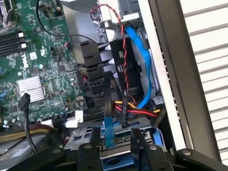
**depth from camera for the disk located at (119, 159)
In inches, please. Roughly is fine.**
10 in

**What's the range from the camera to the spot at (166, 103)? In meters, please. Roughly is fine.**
0.20 m

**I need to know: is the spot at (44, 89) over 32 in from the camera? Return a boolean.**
false

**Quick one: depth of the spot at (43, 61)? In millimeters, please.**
341 mm

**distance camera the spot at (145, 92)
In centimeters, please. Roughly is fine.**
26 cm

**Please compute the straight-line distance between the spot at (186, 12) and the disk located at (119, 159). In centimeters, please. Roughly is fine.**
31 cm

